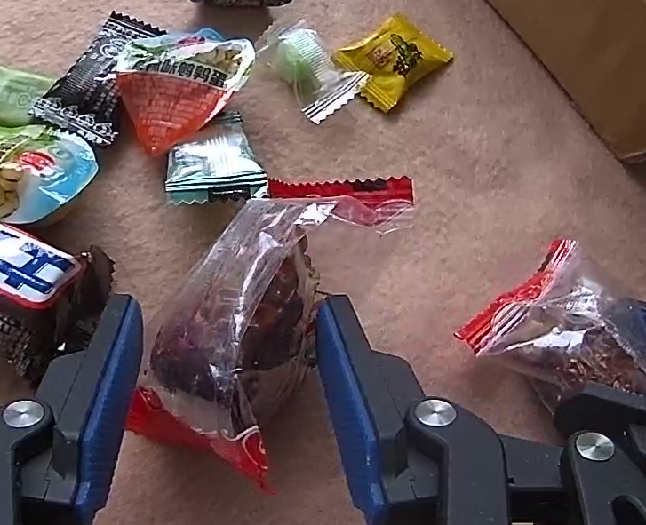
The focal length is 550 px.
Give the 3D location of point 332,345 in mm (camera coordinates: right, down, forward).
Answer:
(2, 16, 106)

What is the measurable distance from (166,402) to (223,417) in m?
0.013

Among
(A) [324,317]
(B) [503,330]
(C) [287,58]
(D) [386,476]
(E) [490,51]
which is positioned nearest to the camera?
(D) [386,476]

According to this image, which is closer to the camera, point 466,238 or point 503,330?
point 503,330

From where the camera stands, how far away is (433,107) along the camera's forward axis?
0.611 ft

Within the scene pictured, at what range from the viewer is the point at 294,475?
129 millimetres

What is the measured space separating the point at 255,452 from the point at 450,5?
0.635ft

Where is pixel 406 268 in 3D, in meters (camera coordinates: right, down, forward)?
(0.024, 0.002, 0.159)

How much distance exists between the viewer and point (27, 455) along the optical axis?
0.070m

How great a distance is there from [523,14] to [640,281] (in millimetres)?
116

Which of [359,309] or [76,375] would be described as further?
[359,309]

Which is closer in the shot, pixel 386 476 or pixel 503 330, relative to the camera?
pixel 386 476

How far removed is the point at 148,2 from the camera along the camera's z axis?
6.88 inches

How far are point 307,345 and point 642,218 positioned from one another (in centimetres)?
15.1

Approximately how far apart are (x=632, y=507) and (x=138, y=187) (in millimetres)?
141

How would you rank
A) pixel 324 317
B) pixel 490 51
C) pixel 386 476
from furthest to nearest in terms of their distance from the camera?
pixel 490 51 > pixel 324 317 > pixel 386 476

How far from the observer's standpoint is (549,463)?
3.15 inches

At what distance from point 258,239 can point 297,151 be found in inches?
2.35

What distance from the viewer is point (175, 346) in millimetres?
105

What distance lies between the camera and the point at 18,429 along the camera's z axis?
0.072 metres

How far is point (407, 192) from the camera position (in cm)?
13.4

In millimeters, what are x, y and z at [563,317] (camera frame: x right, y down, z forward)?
(66, 17, 140)

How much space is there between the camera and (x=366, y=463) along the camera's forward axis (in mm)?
80
